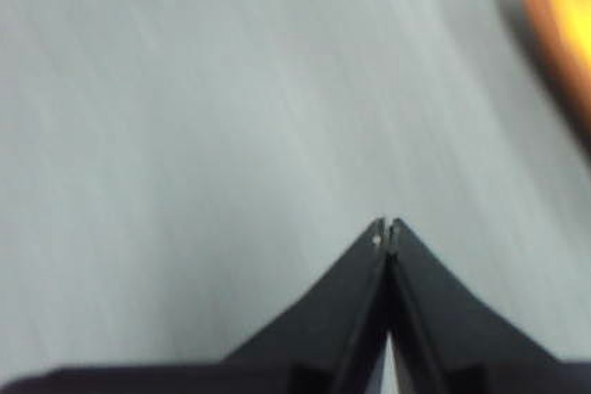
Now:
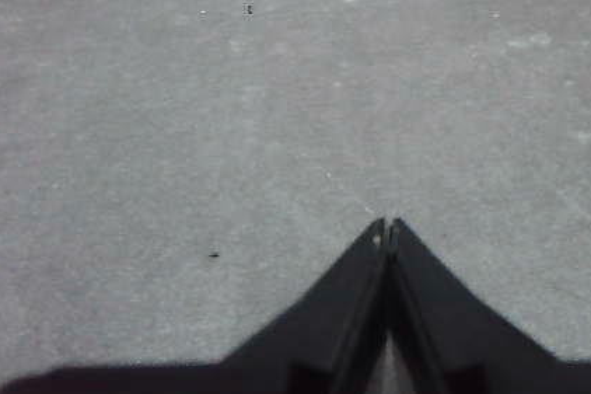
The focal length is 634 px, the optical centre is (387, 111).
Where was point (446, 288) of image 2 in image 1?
on the gripper
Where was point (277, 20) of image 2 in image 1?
[63, 51]
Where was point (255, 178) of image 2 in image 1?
[55, 244]
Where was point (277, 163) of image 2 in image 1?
[73, 226]
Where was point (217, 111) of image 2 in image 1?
[15, 171]
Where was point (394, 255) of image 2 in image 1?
on the gripper
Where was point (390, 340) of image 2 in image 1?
on the gripper
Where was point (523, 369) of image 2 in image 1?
on the gripper
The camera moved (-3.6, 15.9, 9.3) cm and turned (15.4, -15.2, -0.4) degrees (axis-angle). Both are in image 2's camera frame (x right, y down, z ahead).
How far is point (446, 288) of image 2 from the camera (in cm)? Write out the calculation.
Same point in image 1: it moves with the camera, so can't triangulate
Depth ≈ 9.8 cm
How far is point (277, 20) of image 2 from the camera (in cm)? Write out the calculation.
Same point in image 1: (63, 51)
Lens distortion: small
Corrected for the turn = (63, 51) rotated by (-15.4, 15.2, 0.4) degrees = (252, 220)
Parallax in y = 220 - 20 = 200 px
Pixels from centre = 220 - 111 = 109 px
Depth = (focal length × move down - pixels from centre × move ahead) / parallax = (634 × 15.9 - 109 × 9.3) / 200 = (10080.6 - 1013.7) / 200 = 9066.9 / 200 = 45.3 cm
